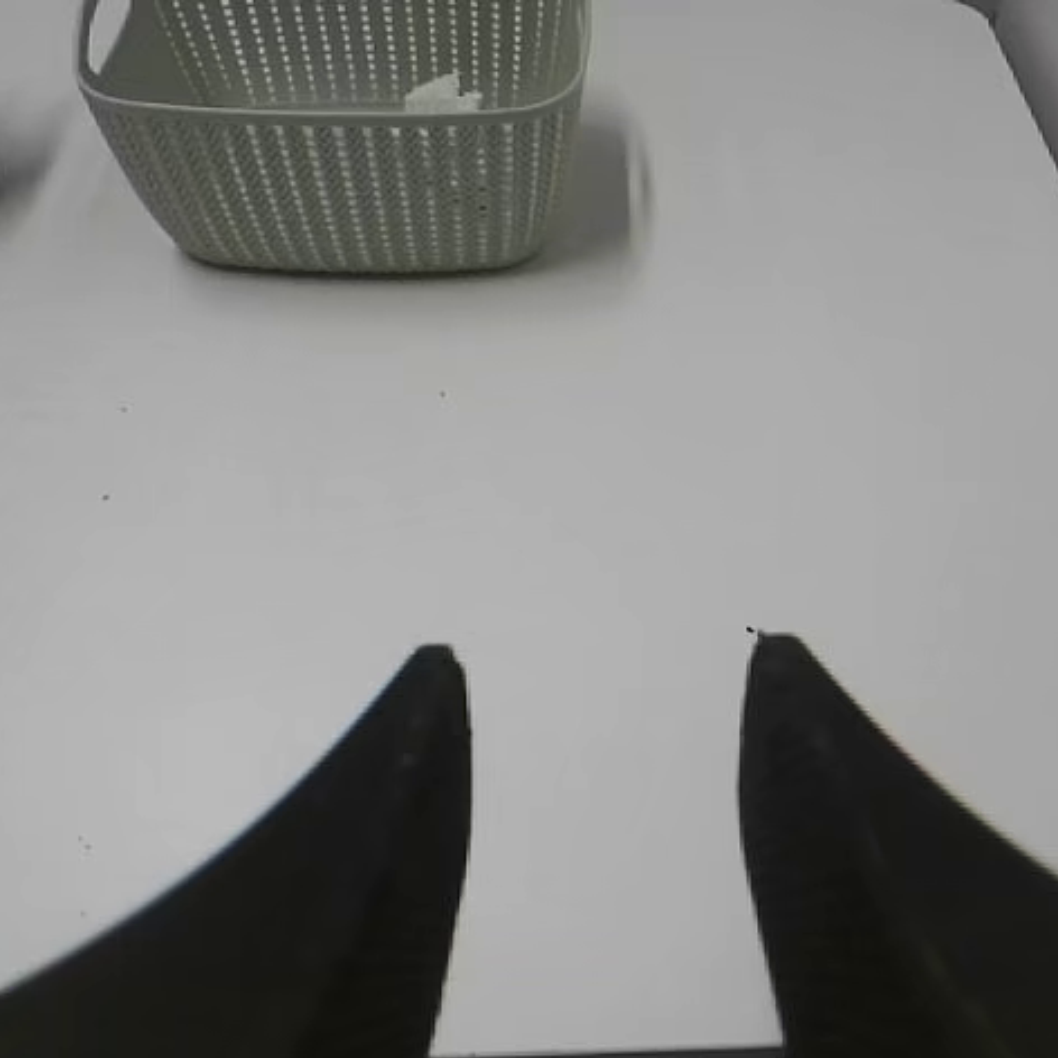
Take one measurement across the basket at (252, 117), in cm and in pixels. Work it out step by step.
Actual span ≈ 18.4 cm
Edge pixels: (106, 136), (574, 136)
Span in pixels = 574 − 106 = 468 px
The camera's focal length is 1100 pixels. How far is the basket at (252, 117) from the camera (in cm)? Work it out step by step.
Distance = focal length × actual span / span in pixels = 1100 × 18.4 / 468 = 43.2 cm
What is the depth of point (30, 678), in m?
0.365
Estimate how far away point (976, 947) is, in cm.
6.7
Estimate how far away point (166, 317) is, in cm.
47.3
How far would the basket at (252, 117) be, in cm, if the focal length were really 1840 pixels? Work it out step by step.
Distance = focal length × actual span / span in pixels = 1840 × 18.4 / 468 = 72.3 cm
